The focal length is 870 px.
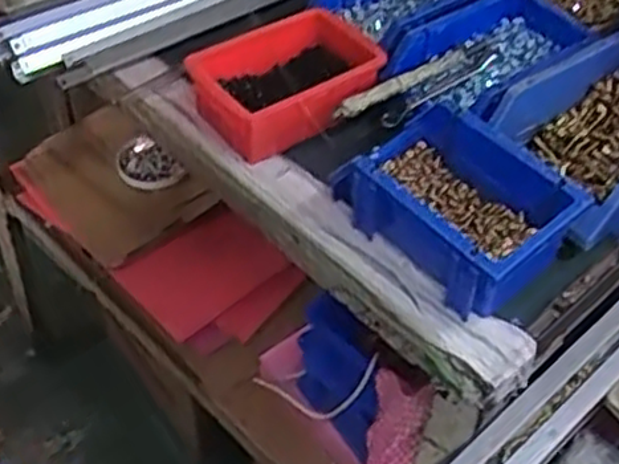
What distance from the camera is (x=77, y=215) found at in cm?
112.5

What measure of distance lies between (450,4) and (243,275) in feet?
1.25

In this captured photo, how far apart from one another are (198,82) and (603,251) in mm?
341

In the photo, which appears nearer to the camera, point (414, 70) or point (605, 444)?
point (605, 444)

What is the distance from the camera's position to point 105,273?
1081mm

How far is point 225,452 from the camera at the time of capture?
4.267 ft

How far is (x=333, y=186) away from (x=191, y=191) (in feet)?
1.57

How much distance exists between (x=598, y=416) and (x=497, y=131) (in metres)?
0.21

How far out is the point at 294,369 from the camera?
93.6 centimetres

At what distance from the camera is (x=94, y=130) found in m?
1.26

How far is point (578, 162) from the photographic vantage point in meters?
0.69

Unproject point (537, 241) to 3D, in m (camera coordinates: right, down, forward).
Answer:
(0.151, 0.007, 0.579)

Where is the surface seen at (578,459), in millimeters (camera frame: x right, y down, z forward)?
(180, 152, 585)

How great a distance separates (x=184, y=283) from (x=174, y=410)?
0.37 m

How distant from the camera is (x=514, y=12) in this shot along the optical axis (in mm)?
786

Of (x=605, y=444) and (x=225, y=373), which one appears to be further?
(x=225, y=373)

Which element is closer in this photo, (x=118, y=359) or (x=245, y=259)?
(x=245, y=259)

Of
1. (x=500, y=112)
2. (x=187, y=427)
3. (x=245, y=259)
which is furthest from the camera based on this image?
(x=187, y=427)

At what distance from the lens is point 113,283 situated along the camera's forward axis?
42.29 inches

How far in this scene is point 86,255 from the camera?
1.10 m

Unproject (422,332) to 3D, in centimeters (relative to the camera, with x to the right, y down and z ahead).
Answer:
(7.8, 6.9, 60.3)

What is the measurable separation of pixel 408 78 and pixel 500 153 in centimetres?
12.8

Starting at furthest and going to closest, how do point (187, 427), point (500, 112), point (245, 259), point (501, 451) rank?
point (187, 427), point (245, 259), point (500, 112), point (501, 451)
